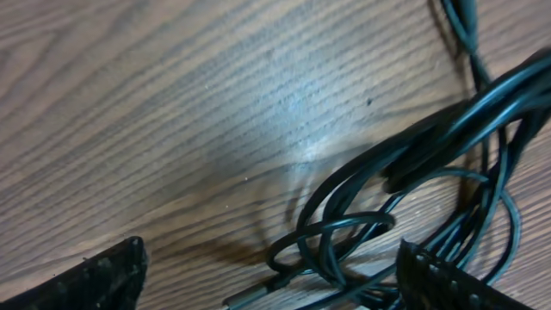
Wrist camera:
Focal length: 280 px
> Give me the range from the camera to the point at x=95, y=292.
2.7 in
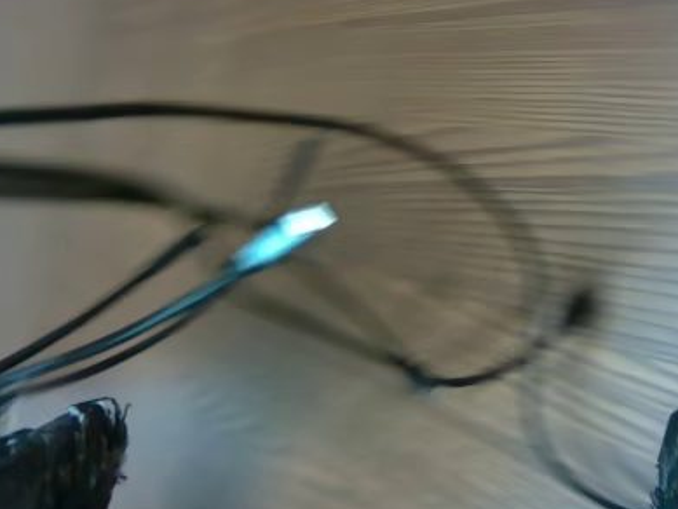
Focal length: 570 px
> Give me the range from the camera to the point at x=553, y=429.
12.9 in
